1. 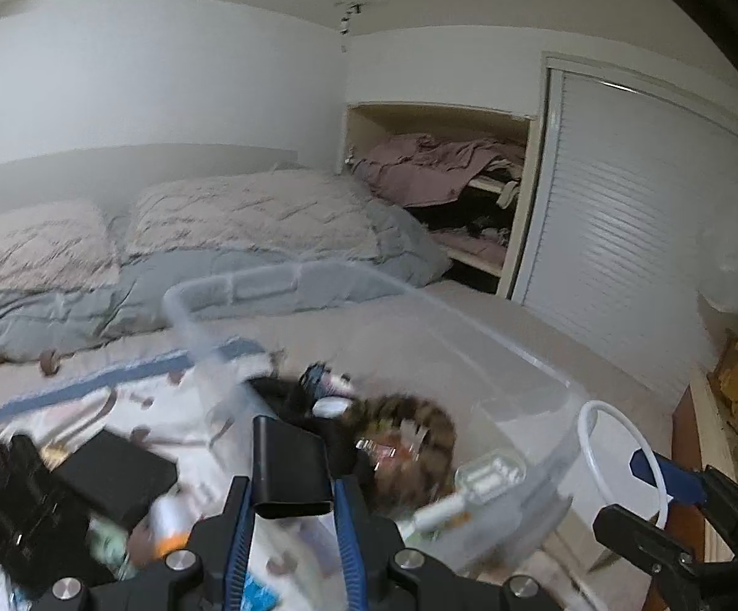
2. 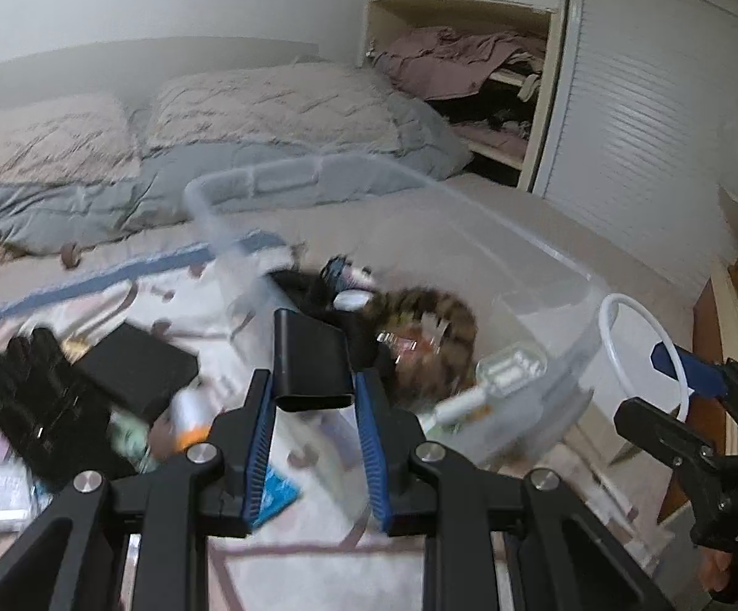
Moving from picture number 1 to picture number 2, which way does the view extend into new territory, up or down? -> down
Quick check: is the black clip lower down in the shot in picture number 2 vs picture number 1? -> no
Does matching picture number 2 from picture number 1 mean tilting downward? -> yes
